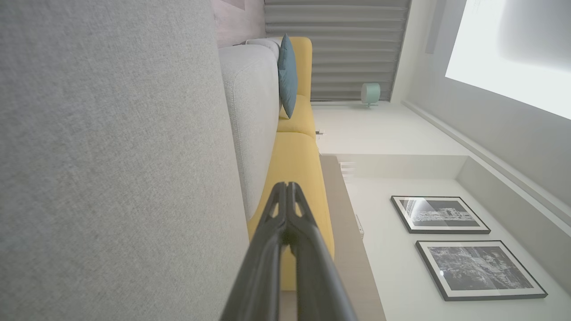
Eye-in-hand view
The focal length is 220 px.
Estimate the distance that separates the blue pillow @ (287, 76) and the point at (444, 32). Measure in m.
2.57 m
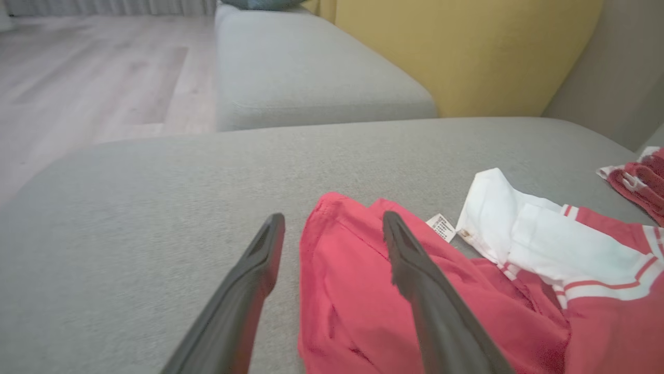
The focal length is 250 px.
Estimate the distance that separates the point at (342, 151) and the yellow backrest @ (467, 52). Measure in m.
0.51 m
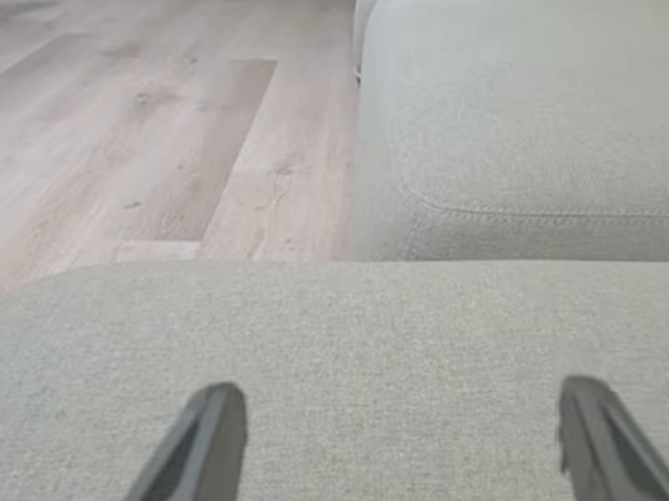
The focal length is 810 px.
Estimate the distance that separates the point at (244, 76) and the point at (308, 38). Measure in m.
0.50 m
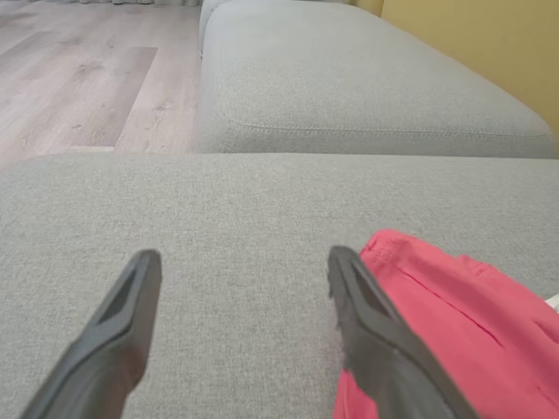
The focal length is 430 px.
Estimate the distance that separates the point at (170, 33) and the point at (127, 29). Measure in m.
0.26 m
